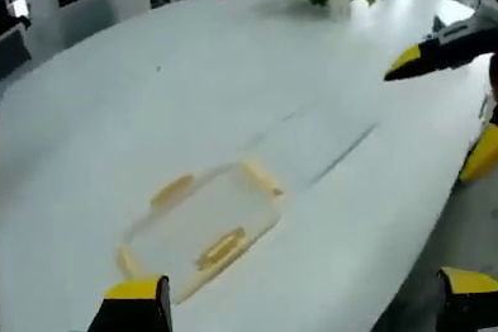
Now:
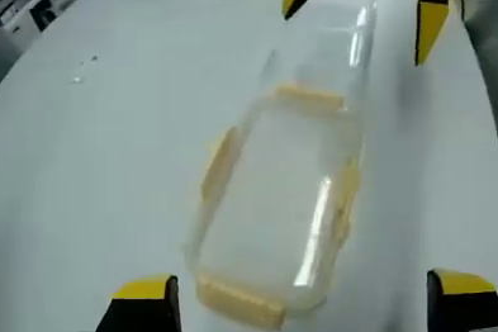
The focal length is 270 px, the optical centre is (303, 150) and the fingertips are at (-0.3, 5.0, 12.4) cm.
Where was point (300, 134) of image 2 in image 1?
[236, 201]
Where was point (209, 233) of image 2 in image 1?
[143, 231]
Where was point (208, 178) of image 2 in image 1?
[159, 197]
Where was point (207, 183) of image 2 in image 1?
[157, 199]
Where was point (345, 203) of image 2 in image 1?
[219, 257]
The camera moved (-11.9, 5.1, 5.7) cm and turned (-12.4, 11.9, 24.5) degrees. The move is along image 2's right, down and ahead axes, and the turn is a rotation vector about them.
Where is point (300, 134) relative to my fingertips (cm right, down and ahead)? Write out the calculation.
Same point in image 1: (236, 201)
Lens distortion: small
Without the rotation = (236, 201) rotated by (12.4, -11.9, -24.5) degrees = (194, 181)
Disparity in x = 194 - 300 = -106 px
Pixels from centre = 194 - 303 = -109 px
Depth = (focal length × move right - pixels from centre × move ahead) / disparity = (270 × (-11.9) - (-109) × 5.7) / (-106) = (-3213 - (-621.3)) / (-106) = -2591.7 / (-106) = 24.4 cm
Right of the camera = (x - centre x) × depth / focal length = (300 - 303) × 24.4 / 270 = -0.3 cm
Down from the camera = (y - centre y) × depth / focal length = (134 - 150) × 24.4 / 270 = -1.4 cm
Offset = (right, down, depth) - fingertips = (-0.3, -1.4, 24.4) - (-0.3, 5.0, 12.4) = (0.0, -6.4, 12.0) cm
Between the fingers? no
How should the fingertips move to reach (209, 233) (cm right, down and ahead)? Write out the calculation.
Same point in image 1: (143, 231)
Lens distortion: too large to triangulate
Depth ≈ 19.1 cm
Right of the camera ≈ -7.2 cm
Down from the camera ≈ 6.4 cm
Offset = (right, down, depth) - fingertips = (-7.2, 6.4, 19.1) - (-0.3, 5.0, 12.4) = (-6.9, 1.4, 6.7) cm
Between the fingers? no
